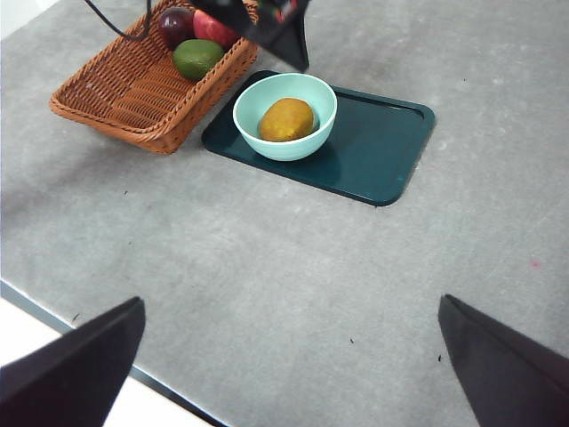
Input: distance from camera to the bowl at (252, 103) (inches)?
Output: It's 19.3 in away.
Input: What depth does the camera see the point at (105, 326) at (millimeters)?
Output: It's roughly 102 mm from the lens.
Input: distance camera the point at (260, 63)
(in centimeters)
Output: Depth: 61.1 cm.
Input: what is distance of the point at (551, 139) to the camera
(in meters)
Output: Approximately 0.461 m.
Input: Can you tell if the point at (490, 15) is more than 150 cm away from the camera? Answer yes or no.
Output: No
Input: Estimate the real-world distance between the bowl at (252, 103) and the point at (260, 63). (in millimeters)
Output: My estimate is 152 mm.
